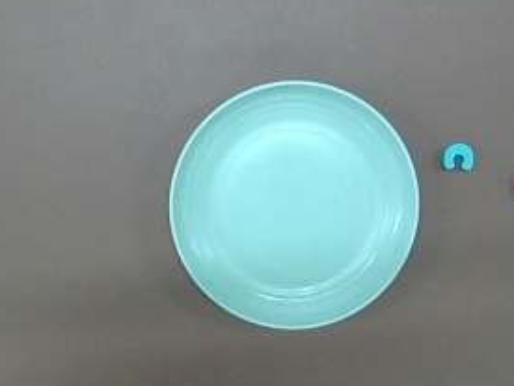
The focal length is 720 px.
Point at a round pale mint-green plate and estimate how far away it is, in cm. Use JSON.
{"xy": [293, 183], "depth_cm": 58.9}
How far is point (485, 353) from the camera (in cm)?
61.0
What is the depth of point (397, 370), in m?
0.61
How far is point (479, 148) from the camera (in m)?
0.59
